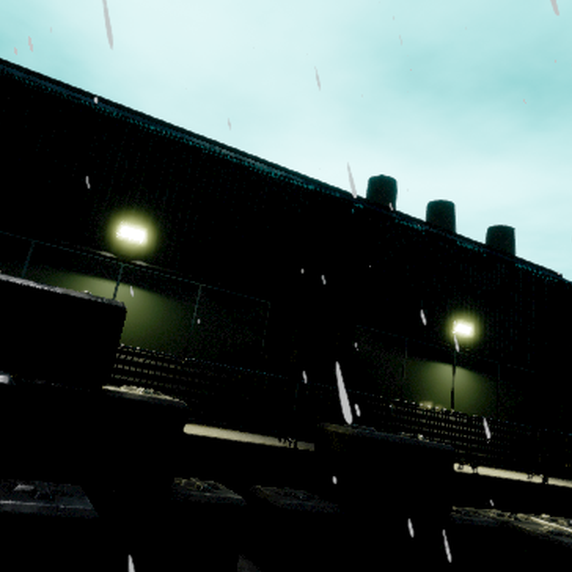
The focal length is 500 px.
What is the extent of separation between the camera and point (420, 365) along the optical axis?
467 inches

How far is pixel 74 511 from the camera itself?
4.56 meters

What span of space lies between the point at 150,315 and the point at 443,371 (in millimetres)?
7043

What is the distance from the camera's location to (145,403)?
591 cm

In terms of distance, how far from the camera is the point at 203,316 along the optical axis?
9.37 metres

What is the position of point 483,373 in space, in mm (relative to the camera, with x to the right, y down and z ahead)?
(4723, 2060, 12814)

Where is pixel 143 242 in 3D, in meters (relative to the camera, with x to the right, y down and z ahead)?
(-2.55, -0.78, 8.73)

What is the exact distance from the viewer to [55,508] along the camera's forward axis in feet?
14.8

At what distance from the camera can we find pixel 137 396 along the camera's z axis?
233 inches

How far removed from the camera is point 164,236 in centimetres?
902

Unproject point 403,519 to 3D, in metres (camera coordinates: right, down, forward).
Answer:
(1.62, 3.27, 7.61)

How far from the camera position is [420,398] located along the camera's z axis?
11730mm

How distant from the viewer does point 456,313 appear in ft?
40.9
